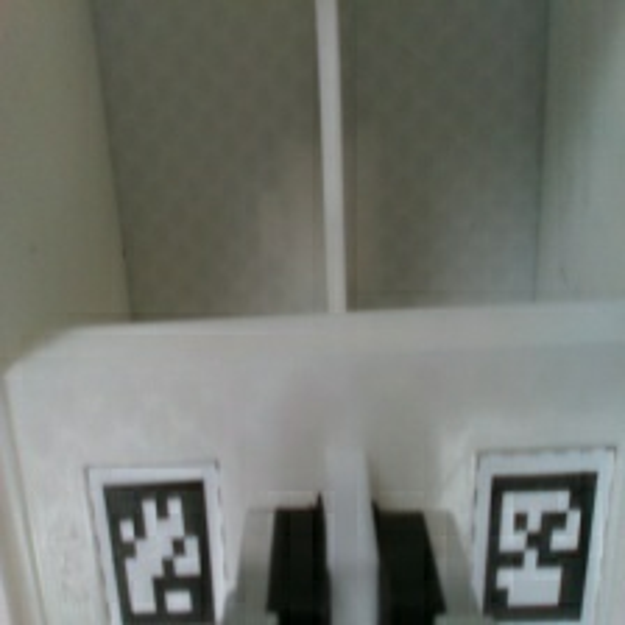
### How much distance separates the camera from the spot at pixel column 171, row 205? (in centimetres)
13.0

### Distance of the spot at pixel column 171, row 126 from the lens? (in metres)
0.126

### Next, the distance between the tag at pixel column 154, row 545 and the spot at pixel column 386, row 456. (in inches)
1.6

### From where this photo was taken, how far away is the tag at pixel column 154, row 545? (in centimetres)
7.8

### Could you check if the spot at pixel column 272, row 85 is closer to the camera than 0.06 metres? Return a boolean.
false

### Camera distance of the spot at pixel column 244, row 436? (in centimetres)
7.4

